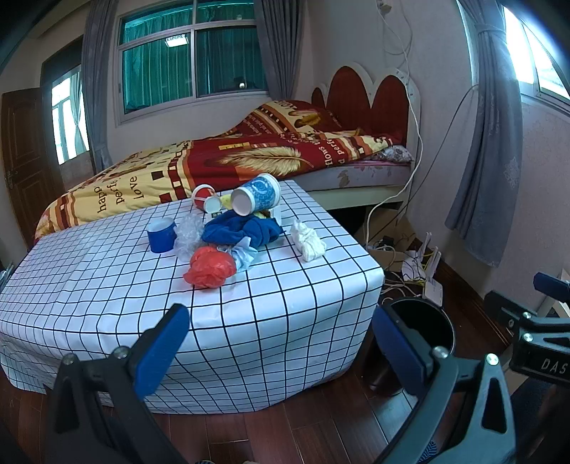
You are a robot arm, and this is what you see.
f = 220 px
Work out how far the red-white cup at pixel (205, 198) is from the camera's viewpoint. Roughly is fine. Reply in plain English. I'd estimate 55 centimeters.
So how long's the tipped blue-patterned paper cup at pixel (257, 195)? Roughly is fine. Reply in plain English. Somewhere around 10 centimeters.
Which of these two is further from the camera: the bed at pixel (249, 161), the red plastic bag? Reply in plain English. My answer is the bed.
Before I pick it up, is the white crumpled tissue wider than 3 centimeters? (Y/N) Y
Straight-line distance, the blue cloth at pixel (246, 230) to the checked table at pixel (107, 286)? Roughly is fine. Reply in plain English. That's roughly 31 centimeters.
